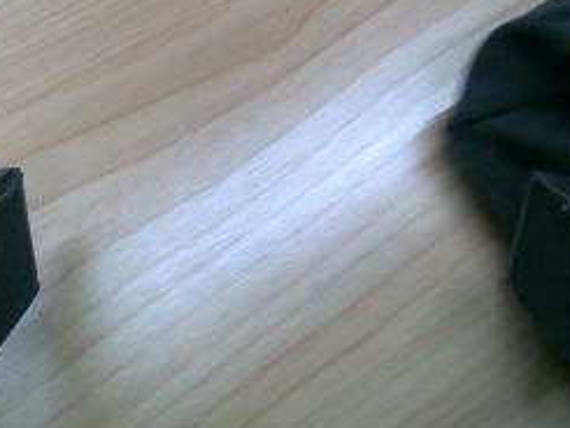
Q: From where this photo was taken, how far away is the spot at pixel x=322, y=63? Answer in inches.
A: About 4.9 in
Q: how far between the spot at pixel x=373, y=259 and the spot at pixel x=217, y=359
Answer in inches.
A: About 1.5 in
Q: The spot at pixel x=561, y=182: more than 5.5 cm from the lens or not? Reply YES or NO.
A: YES
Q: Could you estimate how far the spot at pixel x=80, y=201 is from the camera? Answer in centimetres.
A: About 10.8 cm
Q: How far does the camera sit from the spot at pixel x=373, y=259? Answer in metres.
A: About 0.110 m
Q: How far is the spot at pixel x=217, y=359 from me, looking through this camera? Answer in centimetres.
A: About 10.0 cm
